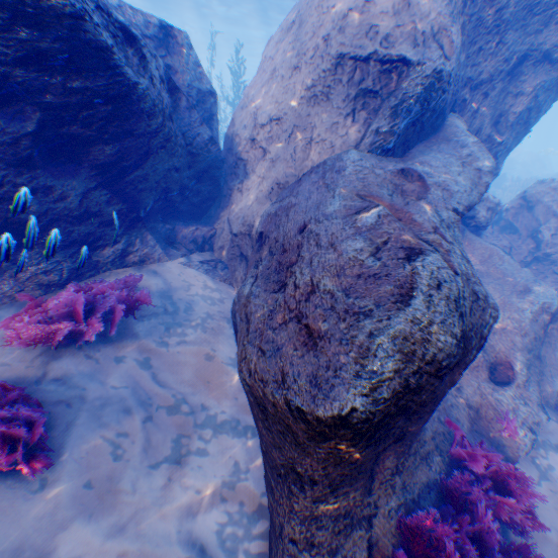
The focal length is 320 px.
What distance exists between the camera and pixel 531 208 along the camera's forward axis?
30.2 feet

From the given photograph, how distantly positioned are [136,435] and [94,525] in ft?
2.67

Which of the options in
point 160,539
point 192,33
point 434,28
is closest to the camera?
point 160,539

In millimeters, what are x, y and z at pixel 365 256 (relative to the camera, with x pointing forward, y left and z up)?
(3112, -851, 228)

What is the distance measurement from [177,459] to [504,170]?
127ft

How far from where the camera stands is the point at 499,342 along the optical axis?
5.91 m

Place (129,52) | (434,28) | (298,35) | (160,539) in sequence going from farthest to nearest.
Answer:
(298,35) → (434,28) → (129,52) → (160,539)

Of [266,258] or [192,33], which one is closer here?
[266,258]

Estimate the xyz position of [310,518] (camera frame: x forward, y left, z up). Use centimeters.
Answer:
(282, -28, -200)

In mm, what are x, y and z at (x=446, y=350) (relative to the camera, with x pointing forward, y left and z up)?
(2490, -1309, -550)

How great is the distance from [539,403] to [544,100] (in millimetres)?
6934

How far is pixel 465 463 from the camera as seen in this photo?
13.1 feet

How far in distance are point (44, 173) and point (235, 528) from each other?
4.69m

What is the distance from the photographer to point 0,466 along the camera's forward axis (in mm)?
2825

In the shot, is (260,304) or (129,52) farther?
(129,52)

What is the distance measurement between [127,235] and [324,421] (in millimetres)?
4644

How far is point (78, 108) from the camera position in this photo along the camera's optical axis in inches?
155

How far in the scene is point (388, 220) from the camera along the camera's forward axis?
3.40 m

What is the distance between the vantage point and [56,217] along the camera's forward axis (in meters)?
4.56

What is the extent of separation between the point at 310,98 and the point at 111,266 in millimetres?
4417

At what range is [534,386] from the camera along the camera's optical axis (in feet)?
18.9

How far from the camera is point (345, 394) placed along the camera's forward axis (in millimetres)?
2320
